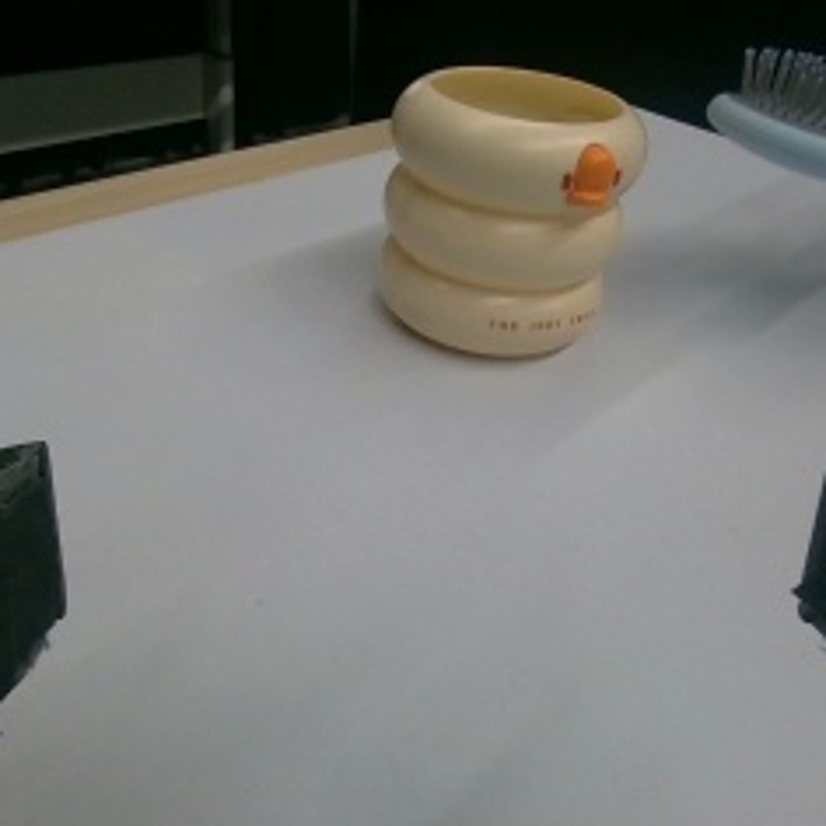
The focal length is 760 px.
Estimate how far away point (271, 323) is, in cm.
34.0
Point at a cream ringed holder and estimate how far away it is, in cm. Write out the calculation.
Location: (509, 131)
Endpoints: (392, 129), (646, 152)
Size in pixels = sqrt((646 - 392)^2 + (152 - 129)^2) = 255 px
True size ≈ 9.8 cm
Distance from the camera = focal length * true size / size in pixels = 760 * 9.8 / 255 = 29.2 cm
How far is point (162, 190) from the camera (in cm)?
49.3
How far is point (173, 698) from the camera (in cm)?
19.3
